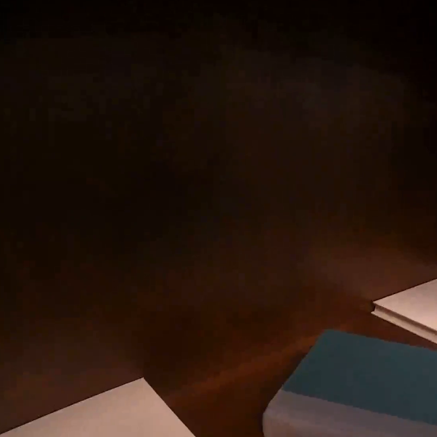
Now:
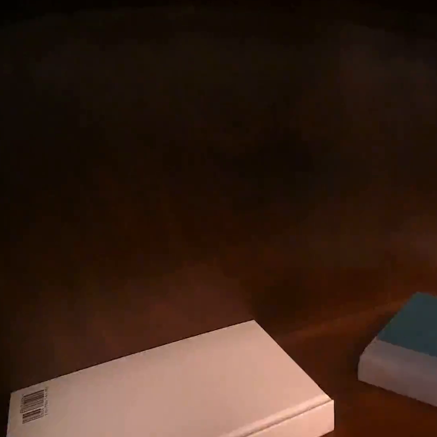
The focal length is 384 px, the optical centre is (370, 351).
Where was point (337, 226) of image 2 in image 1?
[231, 265]
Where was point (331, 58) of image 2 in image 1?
[210, 82]
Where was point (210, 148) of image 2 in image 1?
[72, 191]
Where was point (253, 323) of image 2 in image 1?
[141, 382]
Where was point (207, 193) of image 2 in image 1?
[72, 242]
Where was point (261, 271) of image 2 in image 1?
[145, 322]
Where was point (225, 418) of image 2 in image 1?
out of view
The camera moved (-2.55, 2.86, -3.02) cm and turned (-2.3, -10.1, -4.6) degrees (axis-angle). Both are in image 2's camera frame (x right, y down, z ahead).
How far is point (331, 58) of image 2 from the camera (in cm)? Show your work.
Match in image 1: (210, 82)
Lens distortion: too large to triangulate
Estimated depth: about 32.0 cm
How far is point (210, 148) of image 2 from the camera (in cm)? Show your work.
Match in image 1: (72, 191)
Lens distortion: too large to triangulate
Estimated depth: about 30.2 cm
